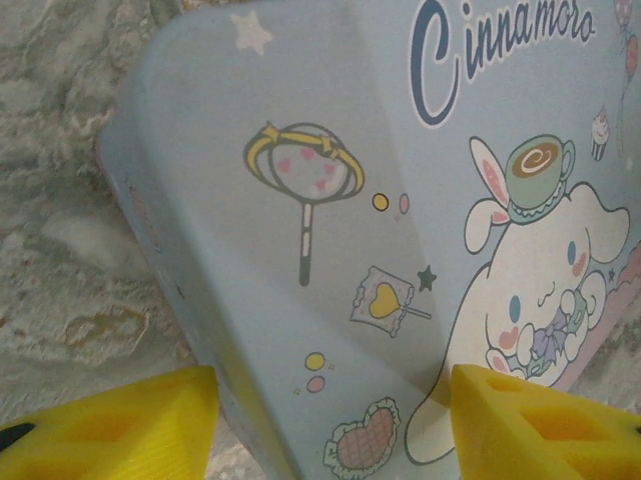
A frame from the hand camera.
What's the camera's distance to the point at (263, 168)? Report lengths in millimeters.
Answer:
~64 millimeters.
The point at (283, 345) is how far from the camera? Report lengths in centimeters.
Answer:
~7.0 centimeters.
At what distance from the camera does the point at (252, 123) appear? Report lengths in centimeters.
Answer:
~6.2 centimeters.
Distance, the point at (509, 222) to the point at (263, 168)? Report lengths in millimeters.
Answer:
~70 millimeters.
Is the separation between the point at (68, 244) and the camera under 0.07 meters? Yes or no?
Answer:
No.
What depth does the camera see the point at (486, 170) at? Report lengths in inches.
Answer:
~3.7 inches.
